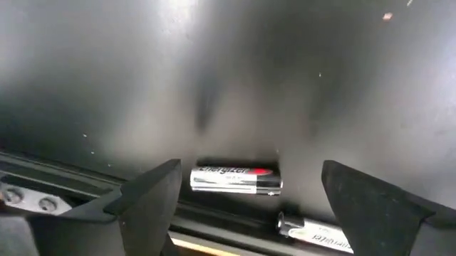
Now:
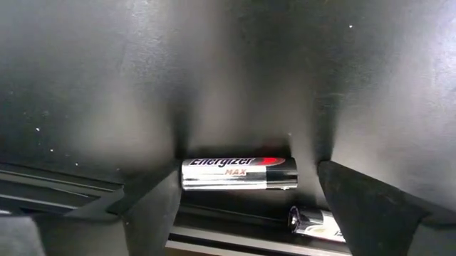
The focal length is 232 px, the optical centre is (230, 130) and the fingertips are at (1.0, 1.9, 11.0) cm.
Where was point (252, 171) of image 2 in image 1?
[245, 178]
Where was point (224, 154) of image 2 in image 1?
[226, 164]
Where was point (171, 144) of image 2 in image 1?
[186, 154]
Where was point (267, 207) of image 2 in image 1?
[259, 211]
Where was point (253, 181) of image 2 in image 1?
[246, 186]
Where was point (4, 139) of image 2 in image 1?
[55, 141]
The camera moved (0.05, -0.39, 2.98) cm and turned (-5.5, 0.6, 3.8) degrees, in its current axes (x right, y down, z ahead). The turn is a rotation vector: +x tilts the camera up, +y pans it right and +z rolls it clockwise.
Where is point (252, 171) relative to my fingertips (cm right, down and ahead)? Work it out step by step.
In image 1: (245, 178)
Lens distortion: small
Without the rotation = (245, 178) rotated by (5.5, -0.6, -3.8) degrees = (245, 154)
Shift in y = 154 - 171 = -17 px
Pixels from centre = 154 - 130 = 24 px
Depth = (focal length · move down - pixels from centre · move ahead) / shift = (232 · (-0.39) - 24 · 2.98) / (-17) = (-90.48 - 71.52) / (-17) = -162 / (-17) = 9.5 cm
Right of the camera = (x - centre x) · depth / focal length = (252 - 230) · 9.5 / 232 = 0.9 cm
Down from the camera = (y - centre y) · depth / focal length = (171 - 130) · 9.5 / 232 = 1.7 cm
From the fingertips = (right, down, depth) - fingertips = (0.9, 1.7, 9.5) - (1.0, 1.9, 11.0) = (-0.1, -0.2, -1.5) cm
Between the fingers? yes
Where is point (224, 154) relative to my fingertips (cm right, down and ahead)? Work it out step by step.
In image 1: (226, 164)
Lens distortion: small
Without the rotation = (226, 164) rotated by (5.5, -0.6, -3.8) degrees = (225, 142)
Shift in y = 142 - 154 = -12 px
Pixels from centre = 142 - 130 = 12 px
Depth = (focal length · move down - pixels from centre · move ahead) / shift = (232 · (-0.39) - 12 · 2.98) / (-12) = (-90.48 - 35.76) / (-12) = -126.24 / (-12) = 10.5 cm
Right of the camera = (x - centre x) · depth / focal length = (224 - 230) · 10.5 / 232 = -0.3 cm
Down from the camera = (y - centre y) · depth / focal length = (154 - 130) · 10.5 / 232 = 1.1 cm
From the fingertips = (right, down, depth) - fingertips = (-0.3, 1.1, 10.5) - (1.0, 1.9, 11.0) = (-1.3, -0.8, -0.5) cm
Between the fingers? yes
